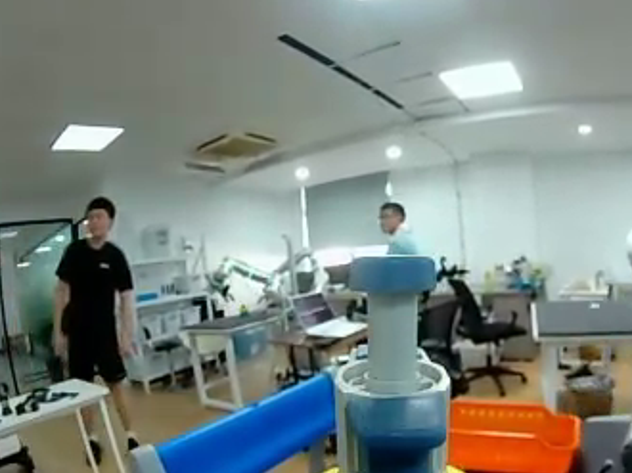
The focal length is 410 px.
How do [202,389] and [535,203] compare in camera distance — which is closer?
[202,389]

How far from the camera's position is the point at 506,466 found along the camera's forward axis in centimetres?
58.2

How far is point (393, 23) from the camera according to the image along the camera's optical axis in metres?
2.32

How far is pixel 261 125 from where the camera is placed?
4022 mm

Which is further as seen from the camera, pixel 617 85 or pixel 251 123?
pixel 251 123

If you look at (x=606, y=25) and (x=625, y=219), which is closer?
(x=606, y=25)

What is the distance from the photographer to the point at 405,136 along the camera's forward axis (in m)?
4.37

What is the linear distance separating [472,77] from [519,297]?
2.13 metres

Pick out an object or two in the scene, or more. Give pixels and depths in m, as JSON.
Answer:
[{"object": "pipette", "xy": [389, 418], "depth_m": 0.078}]

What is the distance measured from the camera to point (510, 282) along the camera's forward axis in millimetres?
3861

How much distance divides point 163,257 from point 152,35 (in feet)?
10.18

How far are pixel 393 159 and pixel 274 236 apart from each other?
2.28 meters

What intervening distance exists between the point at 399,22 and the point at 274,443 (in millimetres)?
2544

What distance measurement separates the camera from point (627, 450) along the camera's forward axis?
225mm

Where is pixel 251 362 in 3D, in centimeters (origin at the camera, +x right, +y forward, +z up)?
(-83.0, 486.8, -153.6)

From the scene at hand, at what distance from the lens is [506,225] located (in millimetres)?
4918

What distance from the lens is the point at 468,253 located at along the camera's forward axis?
5.18m

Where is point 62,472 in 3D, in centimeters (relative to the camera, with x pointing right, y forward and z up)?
(-190.0, 211.4, -147.8)
